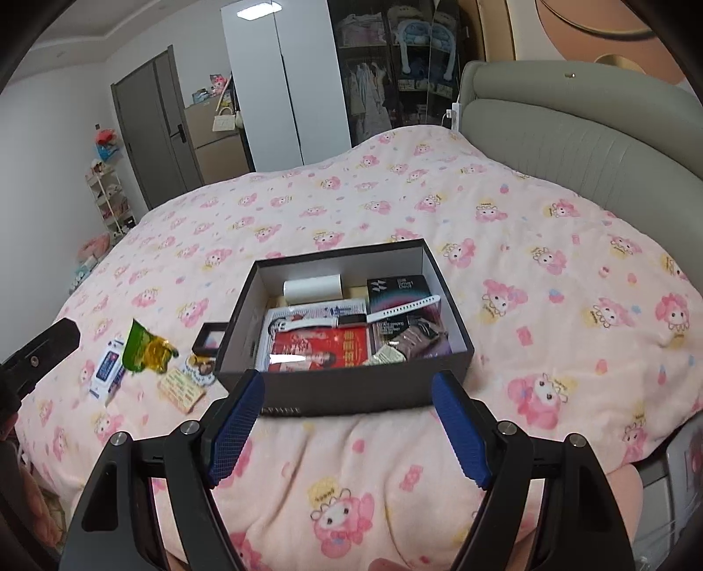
estimated 3D distance, the spot at pixel <221, 331> to the spot at pixel <226, 514>: 329 mm
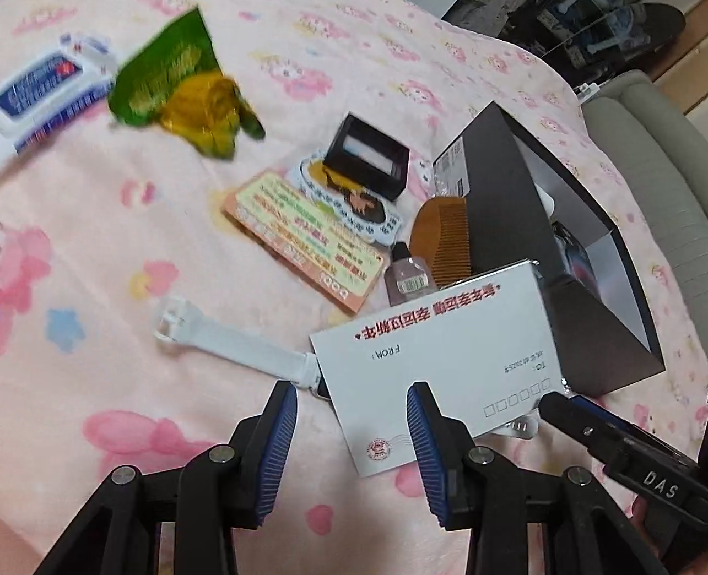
estimated 3D distance, the spot at pixel <485, 36> to the spot at pixel <396, 302>: 1178 mm
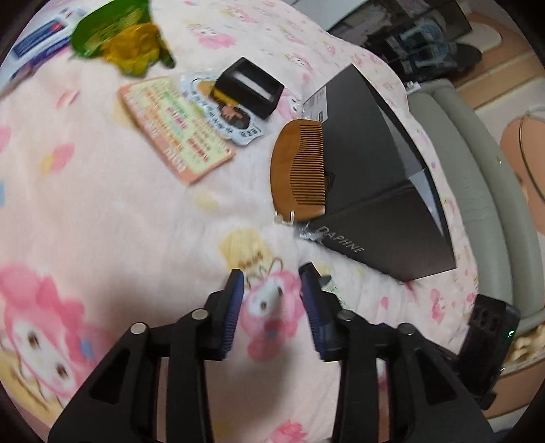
estimated 3D distance, the spot at pixel <361, 108> to the spot at pixel <109, 271>: 233 mm
